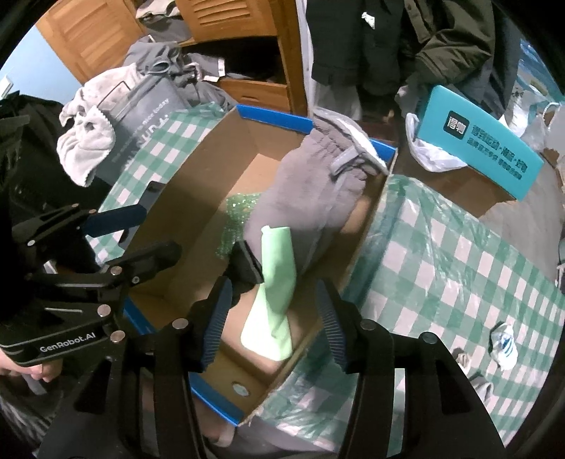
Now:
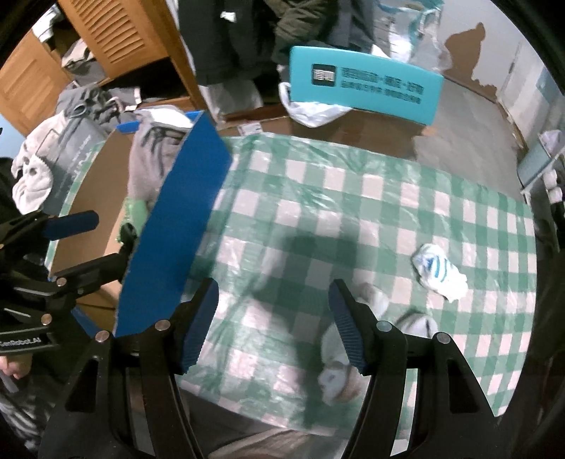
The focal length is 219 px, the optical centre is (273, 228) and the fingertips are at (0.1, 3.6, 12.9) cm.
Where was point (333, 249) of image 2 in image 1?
[448, 316]
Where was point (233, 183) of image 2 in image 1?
[381, 229]
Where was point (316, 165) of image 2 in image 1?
[452, 231]
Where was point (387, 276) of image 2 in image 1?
[473, 344]
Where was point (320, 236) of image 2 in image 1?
[443, 302]
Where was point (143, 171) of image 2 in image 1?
[300, 193]
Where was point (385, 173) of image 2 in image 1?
[495, 254]
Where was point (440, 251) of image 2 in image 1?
[511, 332]
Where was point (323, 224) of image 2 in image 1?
[447, 292]
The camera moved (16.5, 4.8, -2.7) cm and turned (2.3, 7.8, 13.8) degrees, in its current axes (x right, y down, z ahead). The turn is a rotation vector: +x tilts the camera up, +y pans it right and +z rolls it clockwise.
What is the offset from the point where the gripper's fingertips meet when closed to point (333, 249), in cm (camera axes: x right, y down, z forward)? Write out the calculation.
In image 1: (448, 316)
Lens distortion: too large to triangulate
Depth by eye ≈ 27.3 cm
Right of the camera ≈ 7.8 cm
Down from the camera ≈ 2.7 cm
Offset = (right, down, depth) - fingertips = (7.8, 2.7, 27.3) - (0.1, 3.6, 12.9) = (7.7, -0.9, 14.4) cm
Is that point where the fingertips would close? no
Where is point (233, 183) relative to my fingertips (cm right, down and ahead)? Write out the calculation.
In image 1: (381, 229)
Lens distortion: too large to triangulate
Depth by eye ≈ 31.4 cm
Right of the camera ≈ -6.0 cm
Down from the camera ≈ -6.7 cm
Offset = (right, down, depth) - fingertips = (-6.0, -6.7, 31.4) - (0.1, 3.6, 12.9) = (-6.1, -10.3, 18.5) cm
Is that point where the fingertips would close? no
